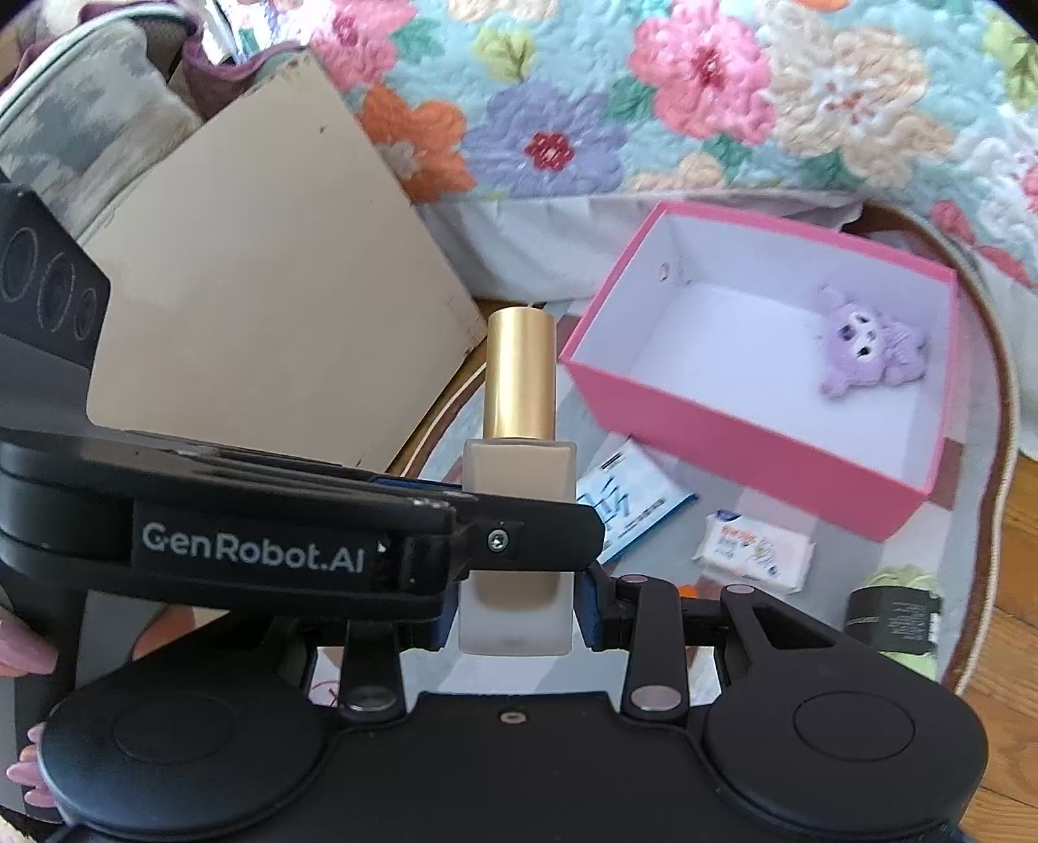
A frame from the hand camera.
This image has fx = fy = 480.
Panning which way, right or left, would be sensible if you want the beige board at (286, 308) centred in the shot?
Answer: left
Suppose the image is cut down the middle and the two halves trade places. Would the purple plush toy at (870, 349) then sit in the right-hand half?
Answer: no
If the photo were mistakenly rotated 180 degrees and then flipped top-to-bottom, which side of centre would the pink box at (697, 355) be on, right or left?
Answer: left
